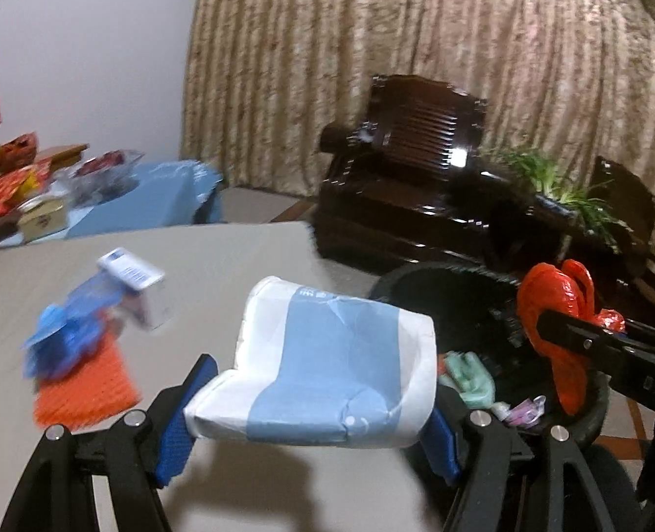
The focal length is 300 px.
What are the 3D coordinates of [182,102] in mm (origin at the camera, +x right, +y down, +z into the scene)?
(-1183, -1400, 2041)

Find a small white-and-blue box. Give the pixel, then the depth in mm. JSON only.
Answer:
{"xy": [137, 286], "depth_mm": 249}

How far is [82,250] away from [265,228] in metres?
0.328

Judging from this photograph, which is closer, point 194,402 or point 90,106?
point 194,402

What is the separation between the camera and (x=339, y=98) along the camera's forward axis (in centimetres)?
182.8

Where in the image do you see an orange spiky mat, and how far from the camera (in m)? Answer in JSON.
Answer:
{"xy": [85, 394], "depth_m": 0.174}

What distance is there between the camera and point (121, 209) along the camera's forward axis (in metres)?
0.536

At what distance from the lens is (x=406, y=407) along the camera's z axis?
80 mm

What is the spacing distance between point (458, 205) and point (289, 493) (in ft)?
4.812

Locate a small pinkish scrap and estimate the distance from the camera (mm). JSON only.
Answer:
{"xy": [526, 408], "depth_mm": 298}

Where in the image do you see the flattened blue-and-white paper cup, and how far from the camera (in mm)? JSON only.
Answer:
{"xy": [330, 374], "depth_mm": 94}

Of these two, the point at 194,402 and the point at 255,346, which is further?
the point at 255,346

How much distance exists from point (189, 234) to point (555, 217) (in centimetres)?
152.3

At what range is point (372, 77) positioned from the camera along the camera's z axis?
1536mm

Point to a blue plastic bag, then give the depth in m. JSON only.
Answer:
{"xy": [71, 335], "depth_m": 0.185}

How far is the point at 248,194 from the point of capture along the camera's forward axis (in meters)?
2.116

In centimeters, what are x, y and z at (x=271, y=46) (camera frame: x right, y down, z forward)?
(-37.0, -158.9, 171.5)

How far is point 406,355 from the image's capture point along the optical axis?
9.4cm

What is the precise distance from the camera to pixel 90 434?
0.058 metres

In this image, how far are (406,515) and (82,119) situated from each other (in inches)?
85.87

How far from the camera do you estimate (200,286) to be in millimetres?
351

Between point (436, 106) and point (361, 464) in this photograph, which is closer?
point (361, 464)
